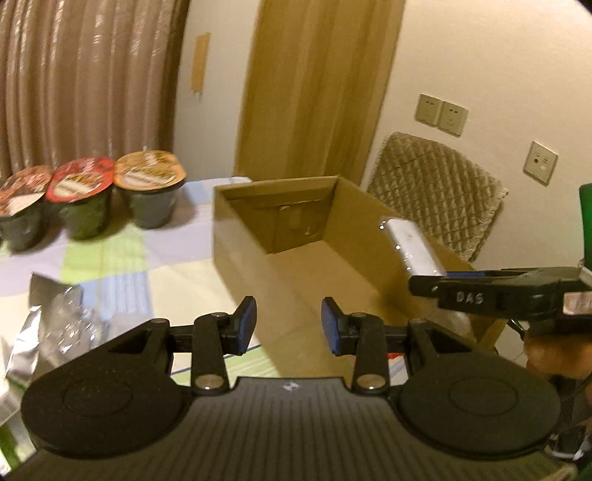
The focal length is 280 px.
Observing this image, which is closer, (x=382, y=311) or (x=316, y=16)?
(x=382, y=311)

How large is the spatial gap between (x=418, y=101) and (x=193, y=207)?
2.372 feet

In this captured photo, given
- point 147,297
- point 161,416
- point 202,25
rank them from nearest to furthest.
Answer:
point 161,416, point 147,297, point 202,25

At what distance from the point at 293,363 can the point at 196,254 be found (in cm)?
25.2

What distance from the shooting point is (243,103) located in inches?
23.52

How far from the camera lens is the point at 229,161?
0.707 metres

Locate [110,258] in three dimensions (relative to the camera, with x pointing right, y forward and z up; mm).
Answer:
(-281, 363, -34)

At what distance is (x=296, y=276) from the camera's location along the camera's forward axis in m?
0.415

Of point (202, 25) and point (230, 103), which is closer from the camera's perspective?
point (230, 103)

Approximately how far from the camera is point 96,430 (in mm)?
35

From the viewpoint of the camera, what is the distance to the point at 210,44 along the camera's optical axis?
72.3 centimetres

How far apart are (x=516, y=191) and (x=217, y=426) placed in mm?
796

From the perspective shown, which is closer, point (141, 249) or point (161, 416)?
point (161, 416)

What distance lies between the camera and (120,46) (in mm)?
868

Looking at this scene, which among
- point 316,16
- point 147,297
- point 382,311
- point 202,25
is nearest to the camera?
point 147,297

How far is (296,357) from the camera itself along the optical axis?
0.739ft

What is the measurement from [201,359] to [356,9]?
0.871m

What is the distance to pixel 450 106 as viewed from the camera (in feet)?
2.102

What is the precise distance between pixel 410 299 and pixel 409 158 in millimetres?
533

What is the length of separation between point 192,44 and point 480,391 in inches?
48.71

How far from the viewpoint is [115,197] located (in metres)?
0.509

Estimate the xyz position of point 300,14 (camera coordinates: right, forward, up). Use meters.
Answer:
(0.023, 0.518, 0.542)

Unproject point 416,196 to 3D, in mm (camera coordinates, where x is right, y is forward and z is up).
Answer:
(367, 741, 116)
